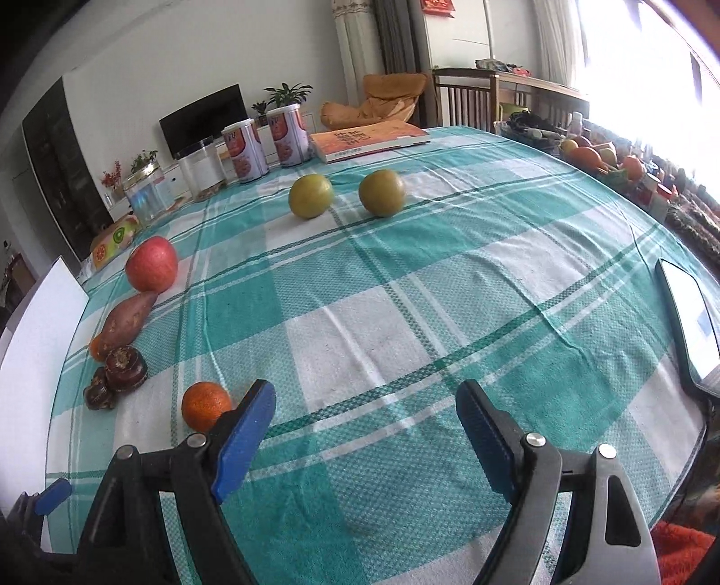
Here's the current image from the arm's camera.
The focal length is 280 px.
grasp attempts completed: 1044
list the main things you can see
fruit, sweet potato, cans, glass jars, book, phone, tablecloth, tv, plants, armchair
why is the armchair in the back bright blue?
it's not blue, the armchair back there is a tan-orange color.
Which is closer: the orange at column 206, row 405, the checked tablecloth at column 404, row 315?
The orange.
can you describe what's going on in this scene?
a gripper is positioned over a table covered with a teal and white checked cloth, with fruit, a sweet potato, cans and a book spread around on it. behind the table is a living area with a tv, some plants and an armchair. bright light is coming in from a window on the right.
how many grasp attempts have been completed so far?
1044 grasp attempts have been completed.
